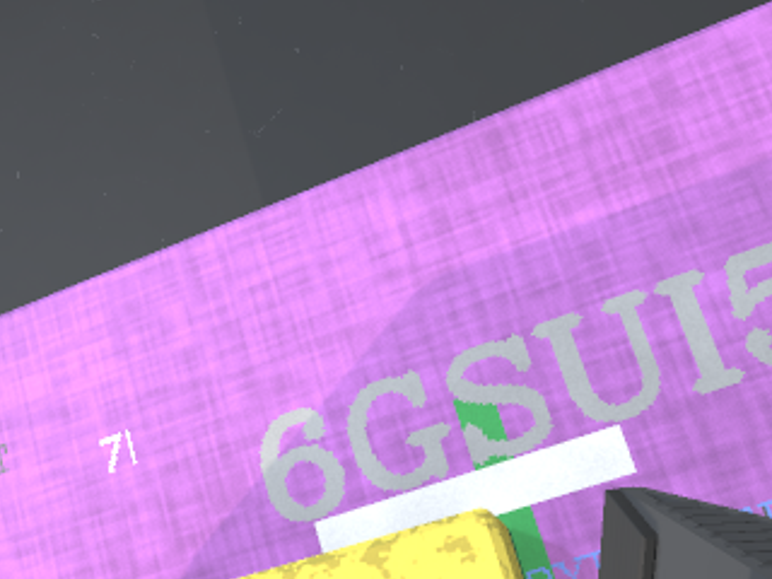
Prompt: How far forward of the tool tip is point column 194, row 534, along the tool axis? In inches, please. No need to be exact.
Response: 4 in

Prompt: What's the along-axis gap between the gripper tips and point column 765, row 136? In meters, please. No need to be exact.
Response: 0.11 m

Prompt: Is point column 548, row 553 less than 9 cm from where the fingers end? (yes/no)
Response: no

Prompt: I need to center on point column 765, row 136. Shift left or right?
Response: right

